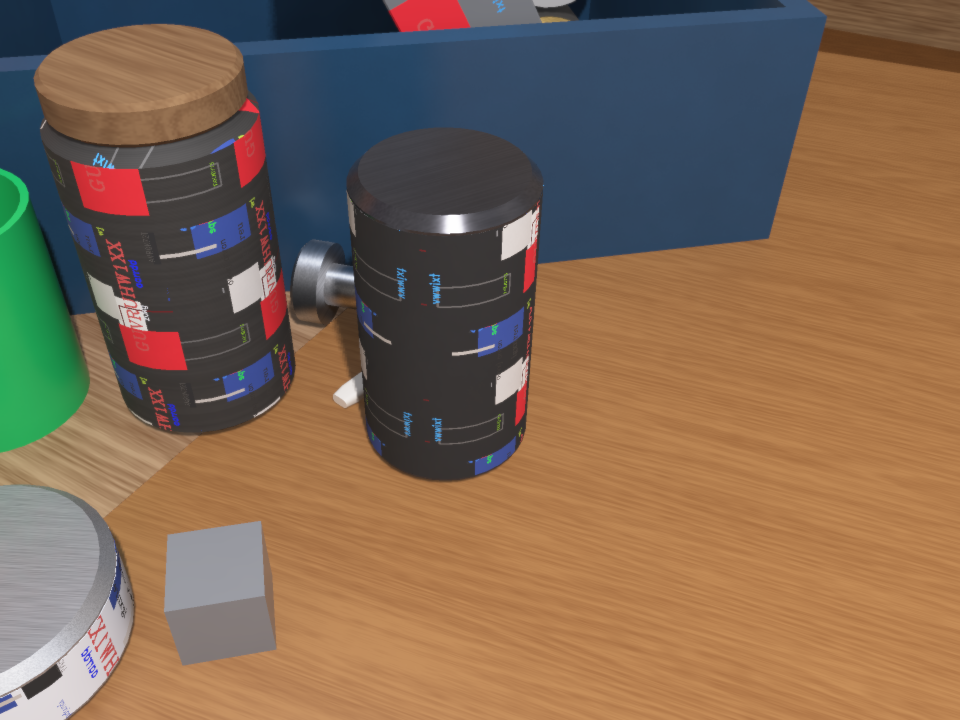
In camera coordinates, the jar located at column 171, row 220 has a depth of 317 millimetres.
Relative to the camera, the can located at column 445, row 297 sits at a depth of 308 millimetres.
The point at column 648, row 18 lies at a distance from the jar located at column 171, row 220 of about 233 millimetres.
Taking depth into account, the cube located at column 219, row 593 and the can located at column 445, row 297 are 117 millimetres apart.
From the viewpoint of this photo, the point at column 75, row 105 is 294 millimetres away.
